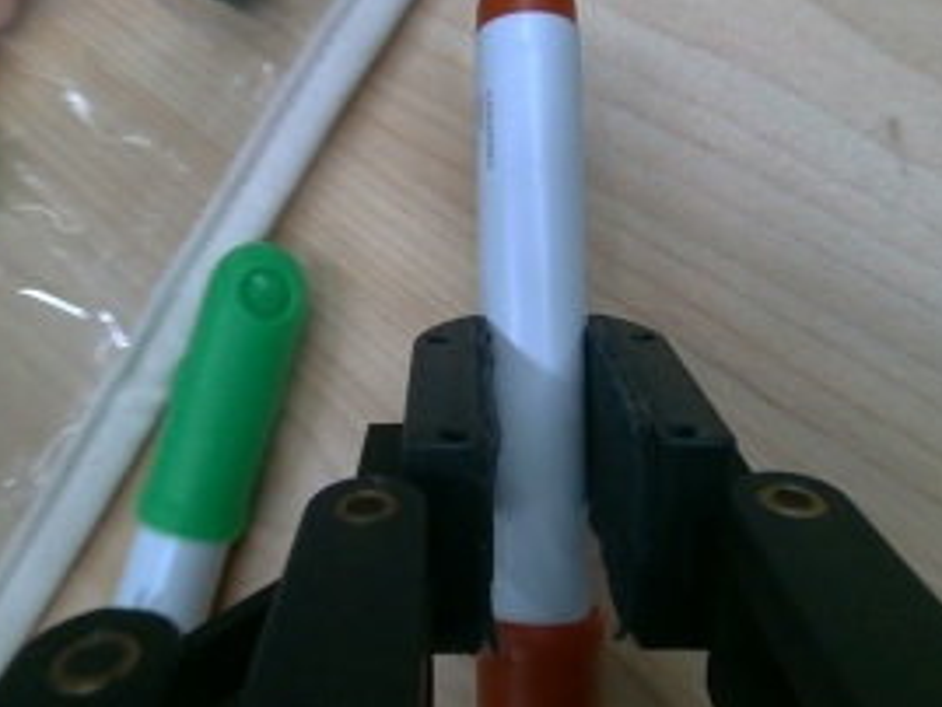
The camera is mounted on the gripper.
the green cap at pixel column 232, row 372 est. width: 1.7cm.
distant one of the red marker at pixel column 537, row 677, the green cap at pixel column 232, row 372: The green cap.
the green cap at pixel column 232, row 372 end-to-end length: 4.7cm.
